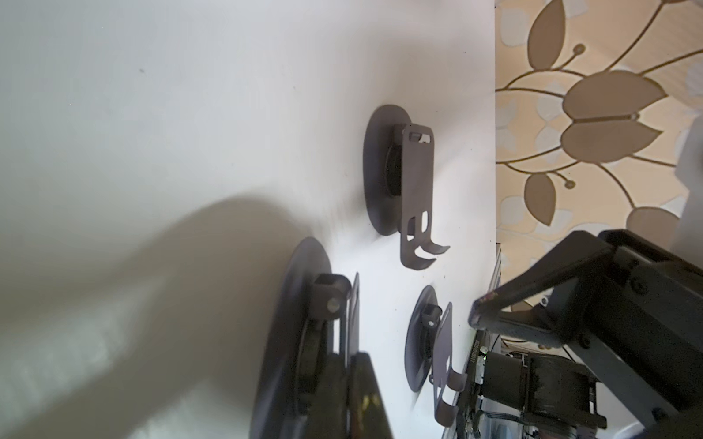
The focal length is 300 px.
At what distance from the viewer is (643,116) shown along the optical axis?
1.637 feet

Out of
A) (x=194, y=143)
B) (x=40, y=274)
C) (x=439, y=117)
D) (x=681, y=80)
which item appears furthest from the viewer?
(x=681, y=80)

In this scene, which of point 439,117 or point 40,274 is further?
point 439,117

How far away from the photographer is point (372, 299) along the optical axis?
7.62 inches

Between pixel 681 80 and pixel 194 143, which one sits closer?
pixel 194 143

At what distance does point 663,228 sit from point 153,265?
2.537ft

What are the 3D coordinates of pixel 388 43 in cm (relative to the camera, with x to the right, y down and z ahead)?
(2.4, -10.6, 18.4)

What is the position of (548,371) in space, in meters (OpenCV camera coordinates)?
(0.273, 0.195, 0.423)

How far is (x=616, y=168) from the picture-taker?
0.55 meters

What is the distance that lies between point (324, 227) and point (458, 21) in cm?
29.4

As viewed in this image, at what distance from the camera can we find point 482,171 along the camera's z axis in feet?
1.51

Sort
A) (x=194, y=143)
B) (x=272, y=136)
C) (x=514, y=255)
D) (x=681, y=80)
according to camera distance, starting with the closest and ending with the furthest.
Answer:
(x=194, y=143), (x=272, y=136), (x=681, y=80), (x=514, y=255)

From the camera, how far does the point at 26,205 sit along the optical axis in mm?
61

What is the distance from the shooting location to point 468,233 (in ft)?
1.36

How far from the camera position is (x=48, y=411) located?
2.75 inches

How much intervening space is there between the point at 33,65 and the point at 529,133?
2.300 ft

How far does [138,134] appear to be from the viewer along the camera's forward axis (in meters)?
0.07

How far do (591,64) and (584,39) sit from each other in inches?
1.65

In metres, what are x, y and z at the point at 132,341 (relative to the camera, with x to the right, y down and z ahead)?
(-0.060, 0.031, 0.082)

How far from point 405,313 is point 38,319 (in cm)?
21.3

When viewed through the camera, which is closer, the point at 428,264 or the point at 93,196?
the point at 93,196

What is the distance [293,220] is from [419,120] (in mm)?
155

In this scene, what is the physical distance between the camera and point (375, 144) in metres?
0.18
